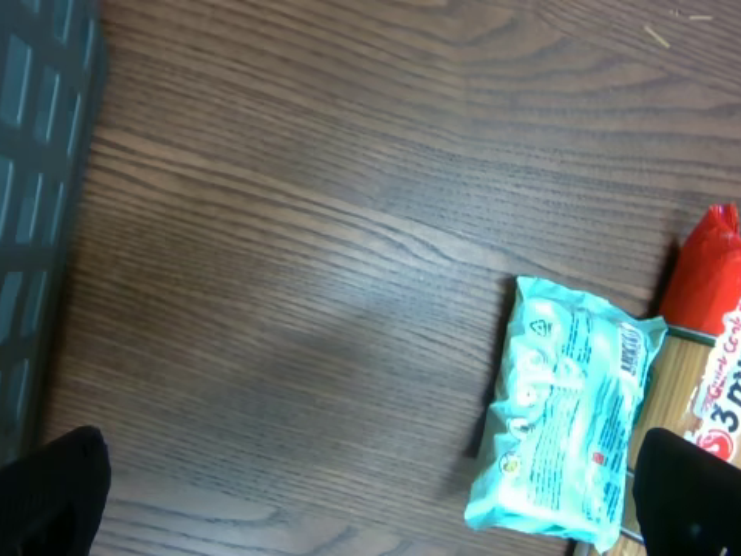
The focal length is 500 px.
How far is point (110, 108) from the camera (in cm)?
25.2
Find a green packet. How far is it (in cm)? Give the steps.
Pixel: (581, 349)
Opposite edges: (495, 401), (630, 431)
Apparent size = √((630 - 495)² + (431 - 401)²) = 138 px
Actual size ≈ 6.8 cm
Depth = focal length × actual size / apparent size = 500 × 6.8 / 138 = 24.6 cm
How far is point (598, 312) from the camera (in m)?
0.261
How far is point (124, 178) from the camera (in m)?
0.253
